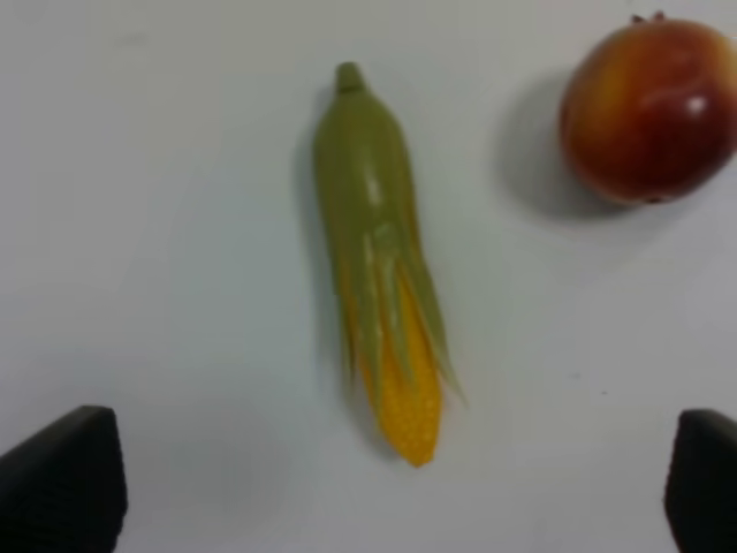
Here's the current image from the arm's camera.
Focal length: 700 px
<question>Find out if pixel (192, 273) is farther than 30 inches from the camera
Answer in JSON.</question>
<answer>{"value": false}</answer>
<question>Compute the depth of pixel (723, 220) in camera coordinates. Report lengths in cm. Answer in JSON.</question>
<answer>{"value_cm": 34.2}</answer>
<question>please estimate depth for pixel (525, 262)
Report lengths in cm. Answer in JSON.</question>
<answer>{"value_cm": 35.7}</answer>
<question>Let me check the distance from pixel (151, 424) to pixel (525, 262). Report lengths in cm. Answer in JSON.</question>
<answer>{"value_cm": 21.6}</answer>
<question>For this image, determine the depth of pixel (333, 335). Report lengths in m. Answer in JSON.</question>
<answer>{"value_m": 0.361}</answer>
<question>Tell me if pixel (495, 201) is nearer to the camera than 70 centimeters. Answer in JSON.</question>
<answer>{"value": true}</answer>
